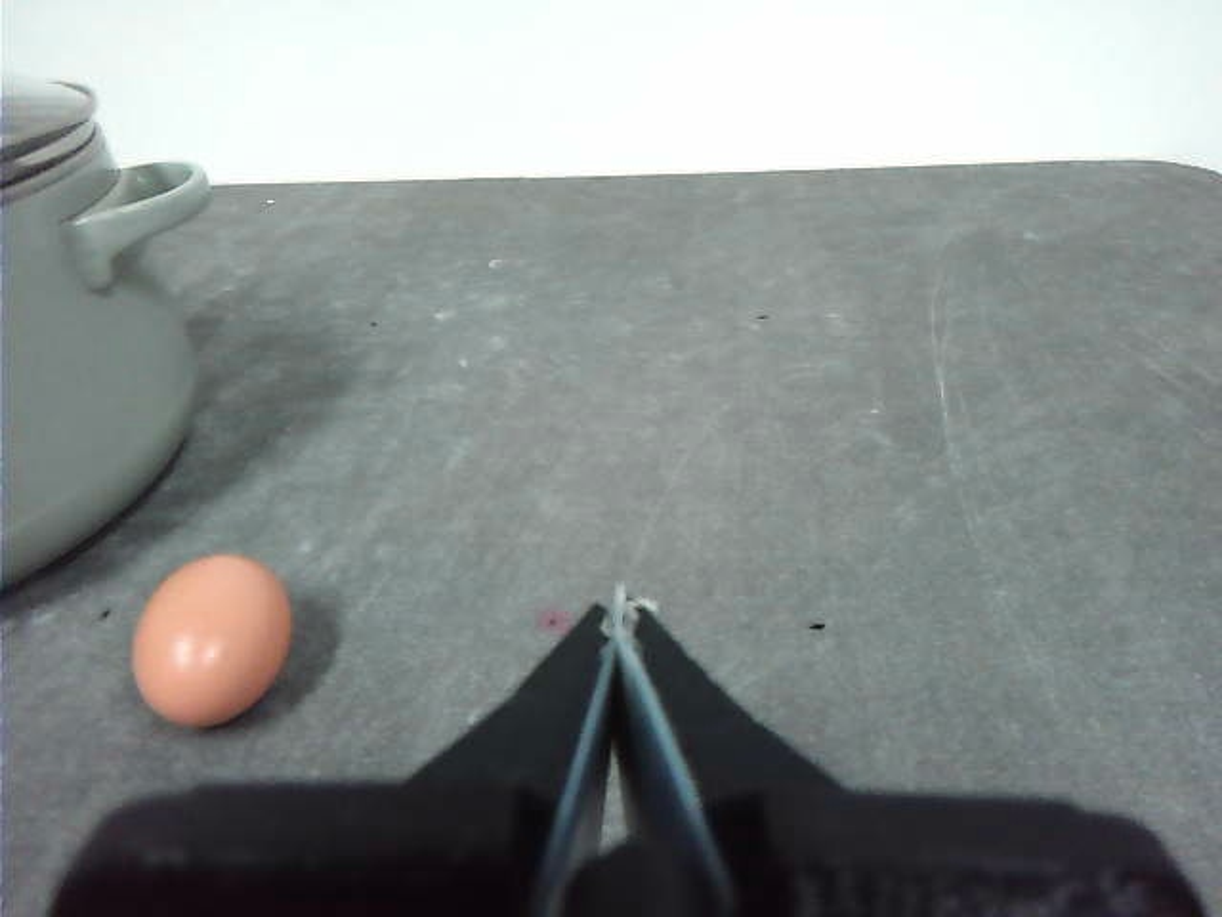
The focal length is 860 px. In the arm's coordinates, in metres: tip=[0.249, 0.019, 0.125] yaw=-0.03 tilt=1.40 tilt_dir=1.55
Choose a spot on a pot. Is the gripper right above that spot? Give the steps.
Pot: pixel (77, 363)
Where the gripper would land: below the image
Offset right in the image ≈ -0.189 m
Offset up in the image ≈ 0.169 m
Image right, in the arm's axes = (cos(yaw), sin(yaw)) = (cos(-0.03), sin(-0.03)) = (1.000, -0.030)
Image up, in the arm's axes = (-sin(yaw), cos(yaw)) = (0.030, 1.000)
Move = offset right × image right + offset up × image up = -0.189 × (1.000, -0.030) + 0.169 × (0.030, 1.000) = (-0.184, 0.175) m
Goal = tip + move = (0.249, 0.019) + (-0.184, 0.175) = (0.065, 0.194) m
Distance to move = √((-0.184)² + 0.175²) = 0.254 m
Lined up (within 0.02 m)? 0.254 ≥ 0.02, so no
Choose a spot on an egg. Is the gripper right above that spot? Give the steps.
Egg: pixel (210, 639)
Where the gripper would land: below the image
Offset right in the image ≈ -0.120 m
Offset up in the image ≈ 0.083 m
Image right, in the arm's axes = (cos(yaw), sin(yaw)) = (cos(-0.03), sin(-0.03)) = (1.000, -0.030)
Image up, in the arm's axes = (-sin(yaw), cos(yaw)) = (0.030, 1.000)
Move = offset right × image right + offset up × image up = -0.120 × (1.000, -0.030) + 0.083 × (0.030, 1.000) = (-0.118, 0.087) m
Goal = tip + move = (0.249, 0.019) + (-0.118, 0.087) = (0.131, 0.106) m
Distance to move = √((-0.118)² + 0.087²) = 0.147 m
Lined up (within 0.02 m)? 0.147 ≥ 0.02, so no
